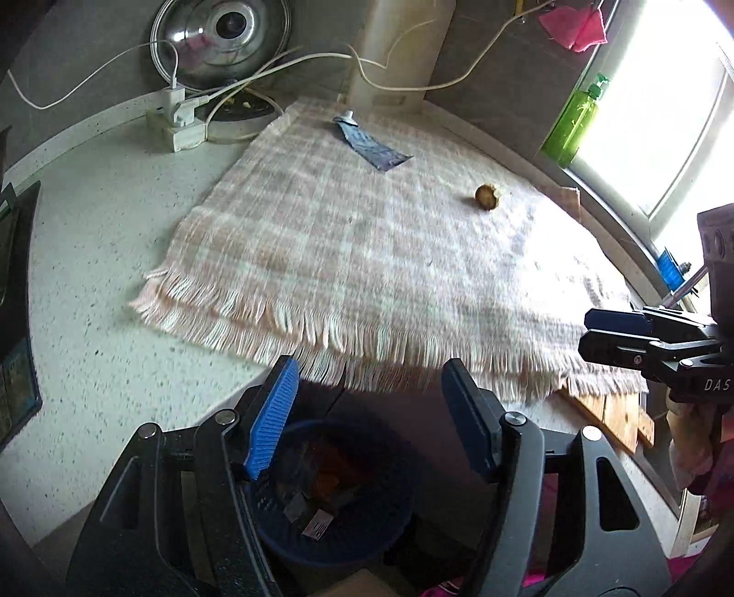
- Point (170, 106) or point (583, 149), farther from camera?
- Point (583, 149)
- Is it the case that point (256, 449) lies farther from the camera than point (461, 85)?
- No
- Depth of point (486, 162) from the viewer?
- 19.7in
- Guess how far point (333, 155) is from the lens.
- 13.3in
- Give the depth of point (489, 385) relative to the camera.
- 8.0in
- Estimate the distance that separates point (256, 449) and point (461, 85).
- 30.4in
